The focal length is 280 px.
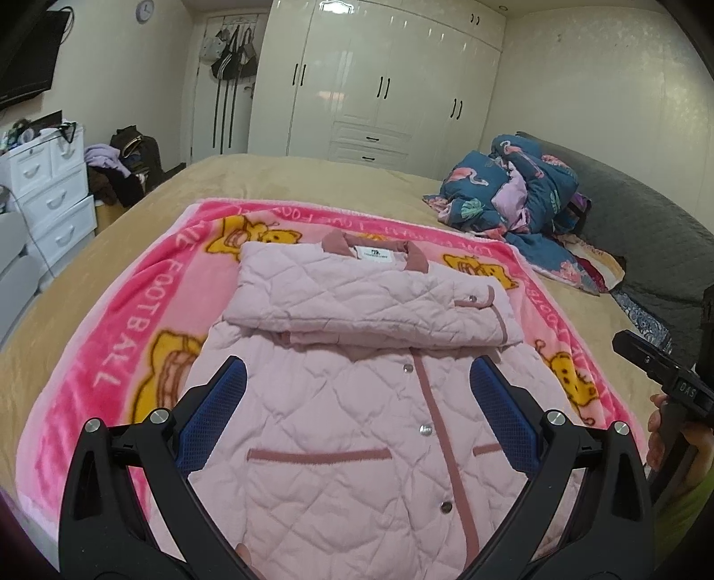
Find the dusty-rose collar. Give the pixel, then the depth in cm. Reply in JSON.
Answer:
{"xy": [417, 258], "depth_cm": 60.2}

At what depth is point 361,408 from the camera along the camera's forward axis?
29.1 cm

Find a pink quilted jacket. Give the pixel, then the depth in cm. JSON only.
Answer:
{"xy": [357, 420], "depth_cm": 27.7}

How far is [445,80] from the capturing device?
208.3 centimetres

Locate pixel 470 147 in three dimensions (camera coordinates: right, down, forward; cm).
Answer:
(123.6, -149.2, 255.1)

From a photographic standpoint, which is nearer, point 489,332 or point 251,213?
point 489,332

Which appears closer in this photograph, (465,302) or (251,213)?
(465,302)

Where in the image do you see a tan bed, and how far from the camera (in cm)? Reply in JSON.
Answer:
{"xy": [313, 179], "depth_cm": 118.4}

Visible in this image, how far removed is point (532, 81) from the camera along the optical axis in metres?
1.600

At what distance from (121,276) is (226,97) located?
3013mm

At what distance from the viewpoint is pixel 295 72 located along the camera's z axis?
188.9 centimetres

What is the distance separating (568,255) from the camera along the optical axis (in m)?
0.938

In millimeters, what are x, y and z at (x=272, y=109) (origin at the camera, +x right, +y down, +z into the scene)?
(-769, -1605, 2074)

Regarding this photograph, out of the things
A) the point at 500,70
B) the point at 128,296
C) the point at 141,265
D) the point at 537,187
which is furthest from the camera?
the point at 500,70

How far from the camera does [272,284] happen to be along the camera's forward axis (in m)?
0.390

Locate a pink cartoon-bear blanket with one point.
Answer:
[112, 357]

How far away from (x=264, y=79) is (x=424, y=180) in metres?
1.748

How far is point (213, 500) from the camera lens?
16.2cm

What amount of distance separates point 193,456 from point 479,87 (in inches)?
128.28

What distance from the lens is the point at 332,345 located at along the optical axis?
0.370m

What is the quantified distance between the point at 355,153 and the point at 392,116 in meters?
0.533

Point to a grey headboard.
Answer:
(647, 232)
